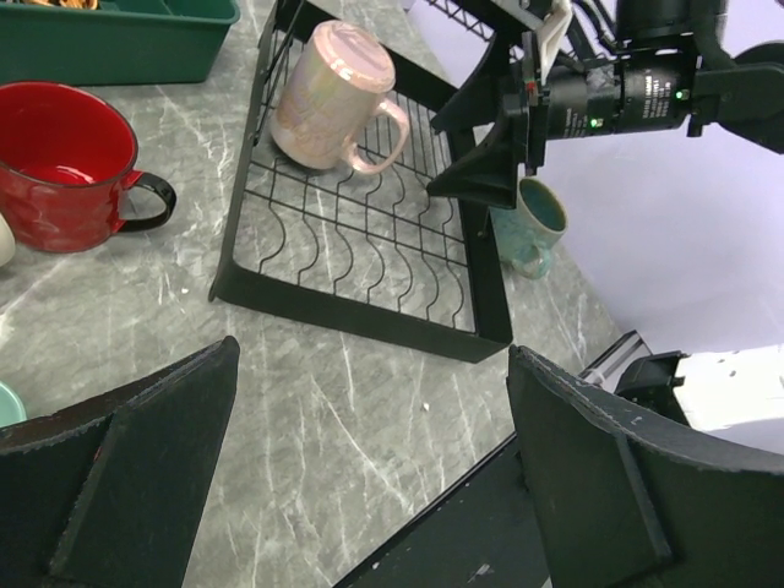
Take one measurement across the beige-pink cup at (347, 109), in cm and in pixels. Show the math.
Physical span ≈ 13.4 cm
Opposite edges: (318, 168), (380, 45)
Apparent span = √((380 - 318)² + (168 - 45)²) = 138 px
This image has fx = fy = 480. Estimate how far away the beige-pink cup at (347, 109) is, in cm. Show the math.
Depth = focal length × physical span / apparent span = 480 × 13.4 / 138 = 46.6 cm
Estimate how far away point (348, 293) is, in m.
0.483
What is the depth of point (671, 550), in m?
0.064
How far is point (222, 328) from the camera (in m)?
0.394
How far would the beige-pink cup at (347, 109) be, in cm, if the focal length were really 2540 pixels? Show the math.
Depth = focal length × physical span / apparent span = 2540 × 13.4 / 138 = 246.6 cm
